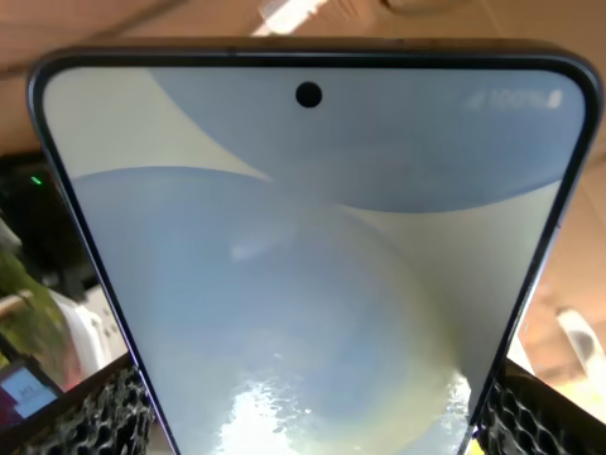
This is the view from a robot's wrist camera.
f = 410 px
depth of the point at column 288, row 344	7.9 centimetres.
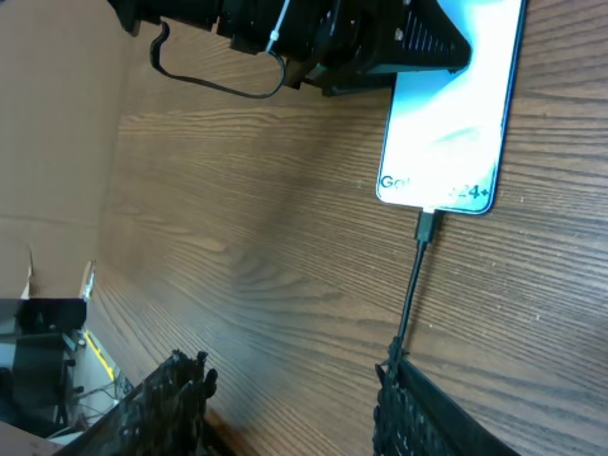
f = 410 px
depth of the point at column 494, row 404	25.4 centimetres.
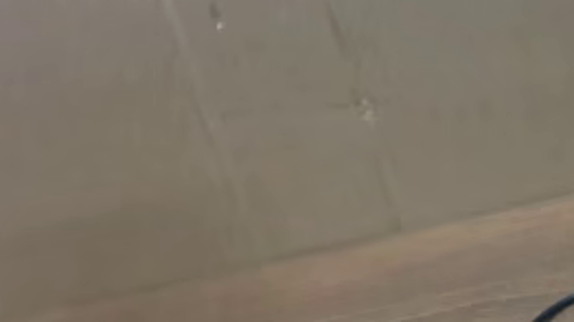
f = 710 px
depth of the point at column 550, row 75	56.9 centimetres.
